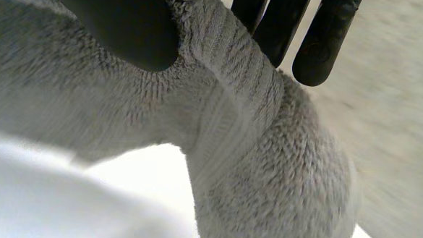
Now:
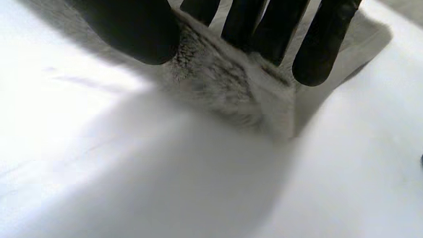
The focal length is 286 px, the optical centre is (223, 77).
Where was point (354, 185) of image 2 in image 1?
out of view
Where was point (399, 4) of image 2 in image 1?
[377, 233]
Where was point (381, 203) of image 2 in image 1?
out of view
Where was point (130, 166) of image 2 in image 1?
out of view
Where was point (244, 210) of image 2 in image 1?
out of view
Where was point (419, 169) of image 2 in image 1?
out of view
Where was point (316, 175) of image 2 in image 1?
out of view
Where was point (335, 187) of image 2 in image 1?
out of view
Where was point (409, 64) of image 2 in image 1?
out of view
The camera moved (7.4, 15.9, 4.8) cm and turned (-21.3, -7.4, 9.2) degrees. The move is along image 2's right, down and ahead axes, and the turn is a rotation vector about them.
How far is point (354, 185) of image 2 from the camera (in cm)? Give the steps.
Match in image 1: out of view, so can't triangulate
Depth ≈ 15.9 cm
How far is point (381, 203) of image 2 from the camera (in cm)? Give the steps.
Match in image 1: out of view, so can't triangulate
Depth ≈ 15.6 cm
